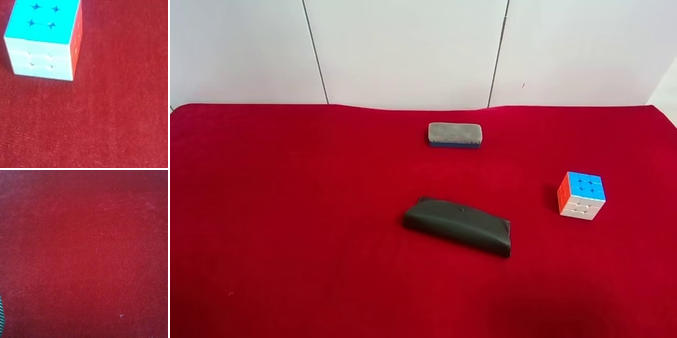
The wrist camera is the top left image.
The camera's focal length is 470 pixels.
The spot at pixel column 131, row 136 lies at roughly 39.5 centimetres from the camera.
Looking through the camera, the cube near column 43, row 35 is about 38.4 centimetres away.
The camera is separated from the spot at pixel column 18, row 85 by 42.4 centimetres.
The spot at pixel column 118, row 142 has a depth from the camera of 39.2 centimetres.
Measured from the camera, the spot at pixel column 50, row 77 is 42.5 centimetres away.
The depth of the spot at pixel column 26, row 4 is 40.3 centimetres.
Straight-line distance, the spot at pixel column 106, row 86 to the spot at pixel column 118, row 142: 5.6 centimetres.
